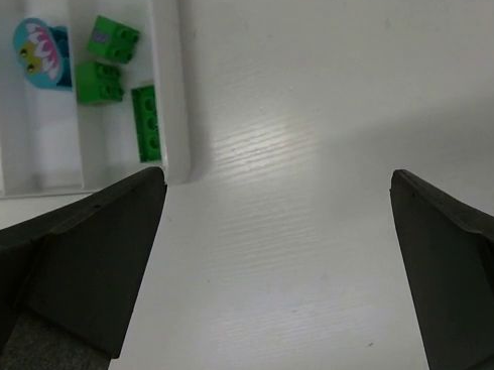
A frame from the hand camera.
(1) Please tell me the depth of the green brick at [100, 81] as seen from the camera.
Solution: Close to 321 mm.
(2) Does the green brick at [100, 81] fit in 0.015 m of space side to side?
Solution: nope
